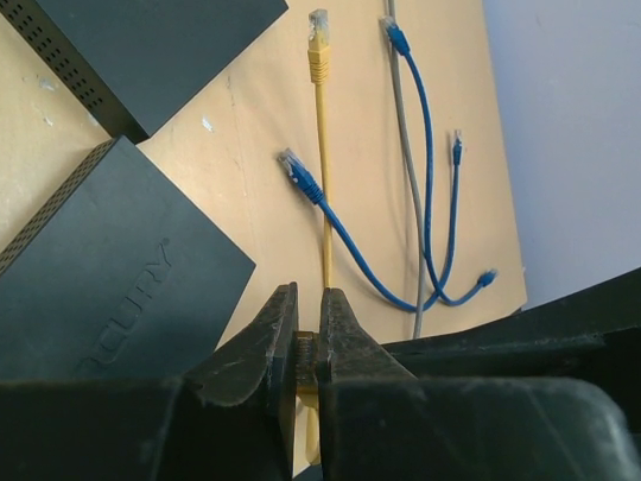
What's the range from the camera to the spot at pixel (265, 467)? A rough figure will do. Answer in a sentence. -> The spot at pixel (265, 467) appears at a camera distance of 3 in.
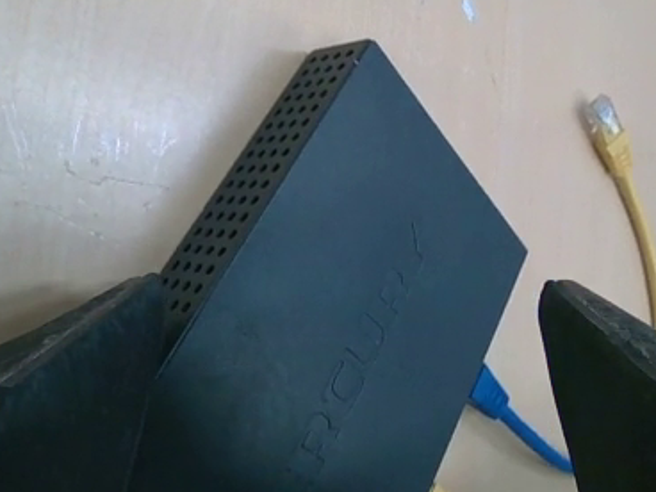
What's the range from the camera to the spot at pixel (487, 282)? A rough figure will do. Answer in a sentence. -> The spot at pixel (487, 282) appears at a camera distance of 9 in.
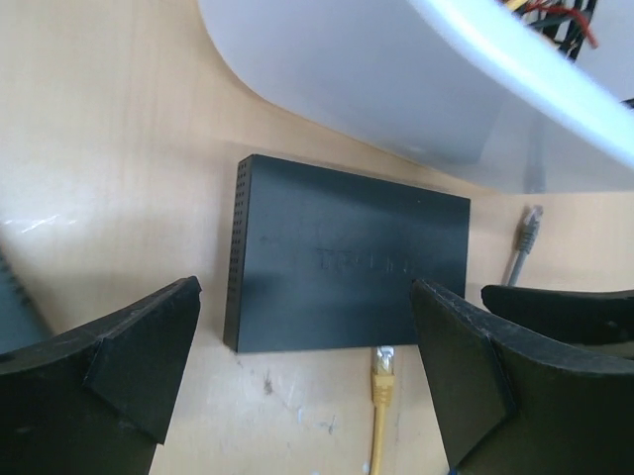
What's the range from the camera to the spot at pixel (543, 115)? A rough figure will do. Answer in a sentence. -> The spot at pixel (543, 115) appears at a camera distance of 5 in.
